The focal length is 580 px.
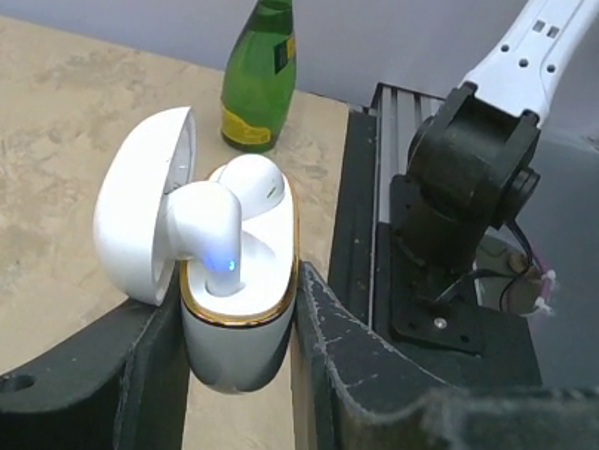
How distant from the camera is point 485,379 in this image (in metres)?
0.423

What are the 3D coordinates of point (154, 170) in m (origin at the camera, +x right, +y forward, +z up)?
(-0.027, 0.104, 0.010)

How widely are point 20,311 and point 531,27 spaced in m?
0.404

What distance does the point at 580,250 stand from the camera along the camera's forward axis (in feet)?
1.837

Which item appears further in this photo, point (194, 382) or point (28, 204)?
point (28, 204)

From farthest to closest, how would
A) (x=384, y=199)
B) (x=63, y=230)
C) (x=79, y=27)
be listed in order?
(x=79, y=27) > (x=384, y=199) > (x=63, y=230)

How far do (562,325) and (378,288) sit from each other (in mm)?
152

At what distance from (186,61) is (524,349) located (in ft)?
1.701

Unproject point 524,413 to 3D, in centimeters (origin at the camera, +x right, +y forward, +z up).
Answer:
(1.3, 3.4, -1.1)

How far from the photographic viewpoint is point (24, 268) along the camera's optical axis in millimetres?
411

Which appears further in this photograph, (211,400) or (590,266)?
(590,266)

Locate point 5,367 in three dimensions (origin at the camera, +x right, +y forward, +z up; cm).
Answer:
(-18.2, 35.4, -8.8)

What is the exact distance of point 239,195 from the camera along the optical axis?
0.402 ft

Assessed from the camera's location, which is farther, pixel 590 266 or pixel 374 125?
pixel 374 125

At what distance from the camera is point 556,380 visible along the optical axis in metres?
0.436

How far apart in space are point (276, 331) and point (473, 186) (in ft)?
1.057

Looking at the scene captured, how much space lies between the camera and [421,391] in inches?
2.87

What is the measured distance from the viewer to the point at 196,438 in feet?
1.156

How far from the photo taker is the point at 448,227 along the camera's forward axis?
45.2 cm

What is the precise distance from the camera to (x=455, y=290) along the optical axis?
0.475 m

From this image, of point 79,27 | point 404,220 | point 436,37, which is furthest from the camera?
point 79,27

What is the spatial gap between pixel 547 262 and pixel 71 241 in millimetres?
411

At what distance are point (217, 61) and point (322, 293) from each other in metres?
0.651
